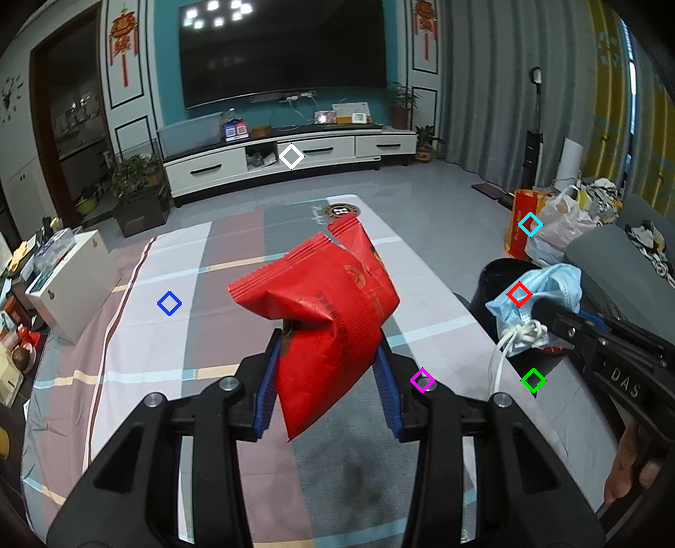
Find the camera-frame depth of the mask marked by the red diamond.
around 13.7 cm

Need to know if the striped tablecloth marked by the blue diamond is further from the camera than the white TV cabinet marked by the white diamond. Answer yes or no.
no

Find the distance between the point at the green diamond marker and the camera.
around 28.3 cm

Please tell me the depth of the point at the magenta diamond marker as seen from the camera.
around 7.5 cm

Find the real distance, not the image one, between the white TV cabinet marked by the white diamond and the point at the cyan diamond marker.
around 161.5 cm

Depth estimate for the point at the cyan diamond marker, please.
around 89.2 cm

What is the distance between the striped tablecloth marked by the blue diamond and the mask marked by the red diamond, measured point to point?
around 43.9 cm

